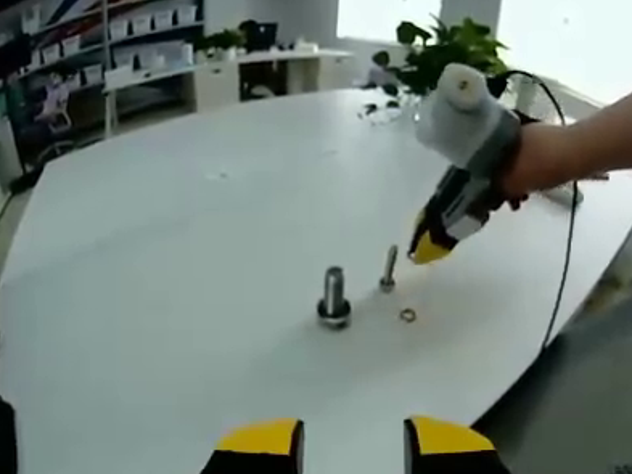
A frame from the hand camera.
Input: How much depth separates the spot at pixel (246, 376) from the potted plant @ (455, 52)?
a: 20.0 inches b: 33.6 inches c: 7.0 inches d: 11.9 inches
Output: a
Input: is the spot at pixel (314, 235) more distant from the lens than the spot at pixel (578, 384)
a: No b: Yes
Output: b
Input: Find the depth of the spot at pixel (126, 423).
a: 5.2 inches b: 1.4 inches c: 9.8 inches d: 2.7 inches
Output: c
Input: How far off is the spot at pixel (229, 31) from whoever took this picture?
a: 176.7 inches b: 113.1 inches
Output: b
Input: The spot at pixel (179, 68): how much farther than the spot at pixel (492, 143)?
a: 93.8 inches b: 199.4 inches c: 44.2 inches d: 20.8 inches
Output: a
